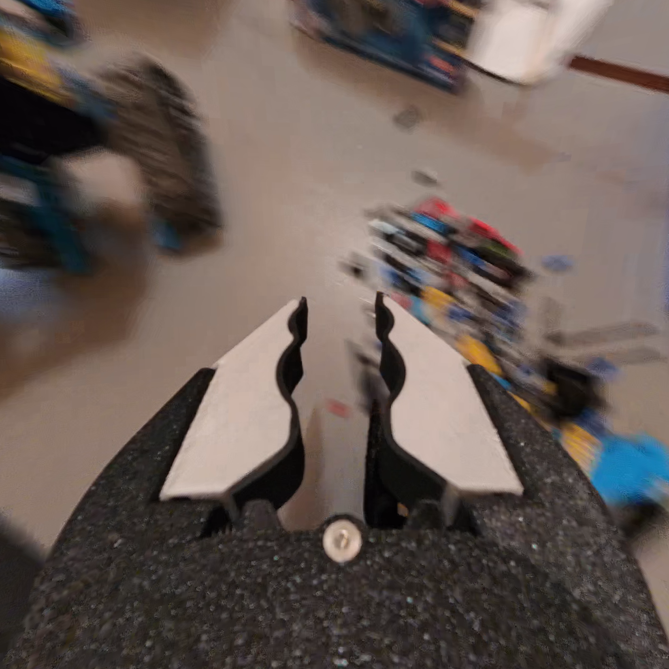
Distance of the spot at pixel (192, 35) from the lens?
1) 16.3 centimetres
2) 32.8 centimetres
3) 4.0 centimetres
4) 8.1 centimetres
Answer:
2
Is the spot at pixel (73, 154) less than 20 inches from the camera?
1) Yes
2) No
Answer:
1
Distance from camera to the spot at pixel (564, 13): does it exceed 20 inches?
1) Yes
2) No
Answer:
2
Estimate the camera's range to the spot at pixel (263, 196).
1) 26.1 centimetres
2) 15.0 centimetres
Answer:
1
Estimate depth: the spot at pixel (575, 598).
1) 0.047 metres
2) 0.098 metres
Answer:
1
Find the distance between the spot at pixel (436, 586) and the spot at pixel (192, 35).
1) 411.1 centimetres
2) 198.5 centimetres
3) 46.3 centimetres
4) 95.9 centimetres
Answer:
3
